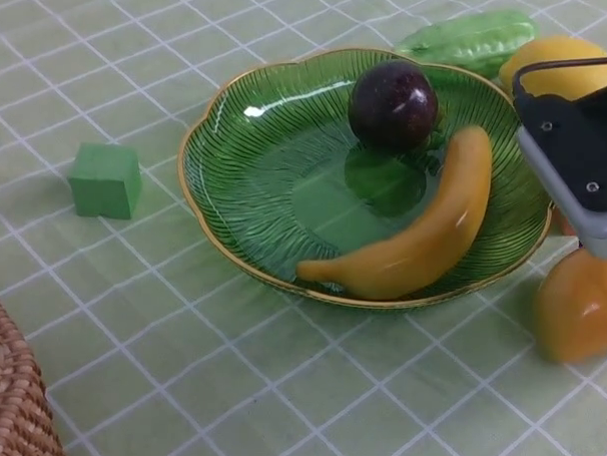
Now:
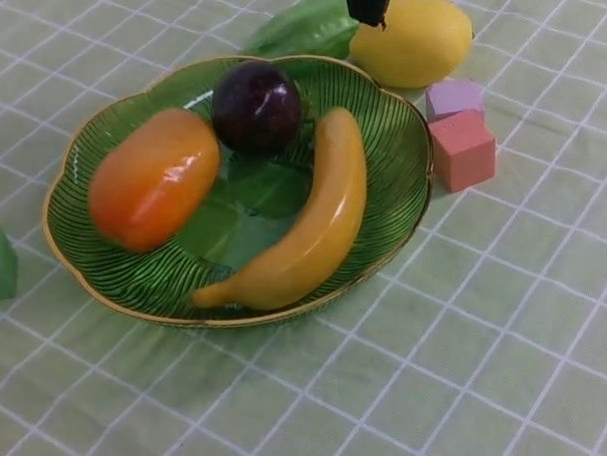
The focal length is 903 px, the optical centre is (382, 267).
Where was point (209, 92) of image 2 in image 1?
[356, 79]
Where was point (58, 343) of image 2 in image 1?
[161, 273]
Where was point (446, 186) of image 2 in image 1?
[560, 228]
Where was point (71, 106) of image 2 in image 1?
[221, 58]
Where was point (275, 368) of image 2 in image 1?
[358, 354]
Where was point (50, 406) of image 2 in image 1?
[141, 330]
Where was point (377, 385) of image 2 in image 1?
[452, 398]
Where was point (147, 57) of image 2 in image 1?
[302, 31]
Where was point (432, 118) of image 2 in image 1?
hidden
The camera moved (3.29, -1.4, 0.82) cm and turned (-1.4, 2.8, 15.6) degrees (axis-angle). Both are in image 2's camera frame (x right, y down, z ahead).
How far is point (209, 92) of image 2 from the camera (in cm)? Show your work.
Same point in image 1: (356, 79)
Lens distortion: small
With the camera's turn undone = (356, 79) rotated by (1.4, -2.8, -15.6) degrees = (259, 75)
Parallax in x = 259 - 209 = 50 px
Pixels from centre = 259 - 382 = -123 px
Depth = (focal length * move right - pixels from centre * move ahead) / parallax = (903 * 3.29 - (-123) * 0.82) / 50 = (2970.87 - (-100.86)) / 50 = 3071.73 / 50 = 61.4 cm
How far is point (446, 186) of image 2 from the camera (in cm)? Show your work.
Same point in image 1: (560, 228)
Lens distortion: small
With the camera's turn undone = (560, 228) rotated by (1.4, -2.8, -15.6) degrees = (496, 166)
Parallax in x = 496 - 446 = 50 px
Pixels from centre = 496 - 382 = 114 px
Depth = (focal length * move right - pixels from centre * move ahead) / parallax = (903 * 3.29 - 114 * 0.82) / 50 = (2970.87 - 93.48) / 50 = 2877.39 / 50 = 57.5 cm
